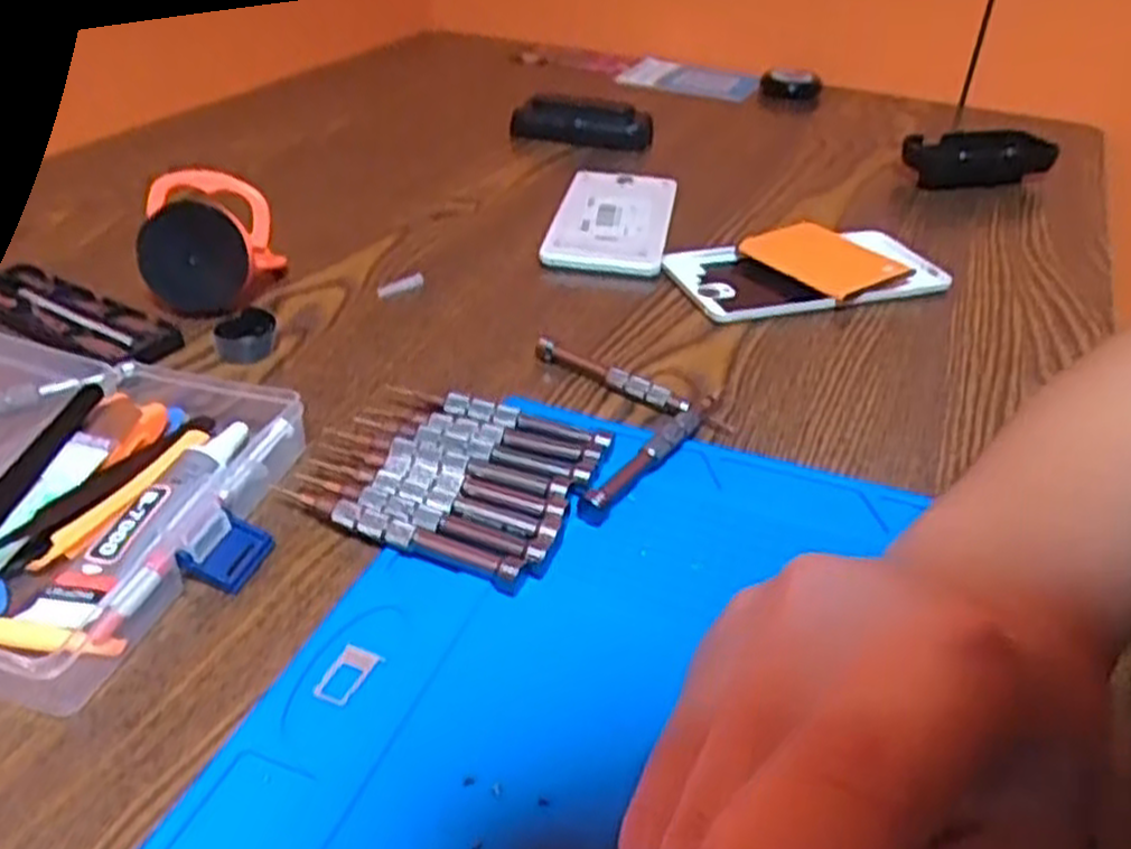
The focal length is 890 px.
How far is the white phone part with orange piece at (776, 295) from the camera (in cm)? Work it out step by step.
Edge pixels: (682, 292), (932, 262)
Actual size across the view ≈ 14.4 cm
Apparent size = sqrt((932 - 682)^2 + (292 - 262)^2) = 252 px
Depth = focal length * actual size / apparent size = 890 * 14.4 / 252 = 50.9 cm
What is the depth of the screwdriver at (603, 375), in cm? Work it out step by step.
Edge pixels: (536, 343), (688, 410)
Actual size across the view ≈ 7.7 cm
Apparent size = sqrt((688 - 536)^2 + (410 - 343)^2) = 166 px
Depth = focal length * actual size / apparent size = 890 * 7.7 / 166 = 41.3 cm
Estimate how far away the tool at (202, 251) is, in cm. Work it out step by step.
Edge pixels: (135, 255), (285, 256)
Actual size across the view ≈ 7.9 cm
Apparent size = sqrt((285 - 135)^2 + (256 - 255)^2) = 150 px
Depth = focal length * actual size / apparent size = 890 * 7.9 / 150 = 46.9 cm
